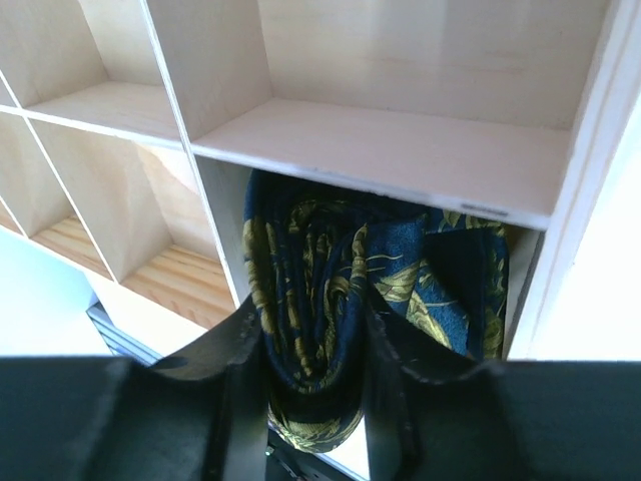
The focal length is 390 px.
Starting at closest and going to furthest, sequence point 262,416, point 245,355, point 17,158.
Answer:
1. point 245,355
2. point 262,416
3. point 17,158

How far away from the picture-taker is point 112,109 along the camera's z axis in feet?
0.53

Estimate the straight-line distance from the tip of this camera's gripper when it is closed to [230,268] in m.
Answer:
0.04

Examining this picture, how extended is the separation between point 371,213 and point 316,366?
0.169ft

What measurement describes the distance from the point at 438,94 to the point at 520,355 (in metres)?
0.08

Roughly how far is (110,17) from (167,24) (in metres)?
0.10

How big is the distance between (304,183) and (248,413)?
0.252 feet

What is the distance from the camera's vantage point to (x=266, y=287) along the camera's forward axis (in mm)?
121

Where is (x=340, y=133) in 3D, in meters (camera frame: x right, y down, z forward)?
(0.005, -0.033, 0.120)

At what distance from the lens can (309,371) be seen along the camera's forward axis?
114 mm

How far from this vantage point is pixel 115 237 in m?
0.23

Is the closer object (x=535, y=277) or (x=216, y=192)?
(x=535, y=277)

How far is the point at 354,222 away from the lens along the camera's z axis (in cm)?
13.3

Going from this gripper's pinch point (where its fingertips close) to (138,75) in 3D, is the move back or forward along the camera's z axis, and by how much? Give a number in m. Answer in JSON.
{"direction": "forward", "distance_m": 0.041}

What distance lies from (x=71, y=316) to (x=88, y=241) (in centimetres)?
28.3

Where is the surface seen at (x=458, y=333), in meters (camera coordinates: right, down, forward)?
(0.045, 0.031, 0.130)

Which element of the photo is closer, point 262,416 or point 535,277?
point 535,277

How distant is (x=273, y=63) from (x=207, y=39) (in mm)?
30

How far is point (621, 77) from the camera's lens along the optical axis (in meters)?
0.06

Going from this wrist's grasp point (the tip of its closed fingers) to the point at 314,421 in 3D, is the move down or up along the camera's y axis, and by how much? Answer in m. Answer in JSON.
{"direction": "down", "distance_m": 0.036}

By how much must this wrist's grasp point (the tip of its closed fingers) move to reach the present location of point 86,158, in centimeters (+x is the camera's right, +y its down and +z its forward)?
(-12.2, -6.0, 5.4)

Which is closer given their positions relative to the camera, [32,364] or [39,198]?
[32,364]

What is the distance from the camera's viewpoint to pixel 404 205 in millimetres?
128

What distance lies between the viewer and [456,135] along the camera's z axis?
0.365 ft

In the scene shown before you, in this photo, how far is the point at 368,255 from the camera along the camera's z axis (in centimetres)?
12.6

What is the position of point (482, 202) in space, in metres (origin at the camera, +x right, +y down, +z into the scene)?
(0.034, -0.008, 0.084)

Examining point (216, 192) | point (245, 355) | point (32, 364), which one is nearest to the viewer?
point (32, 364)
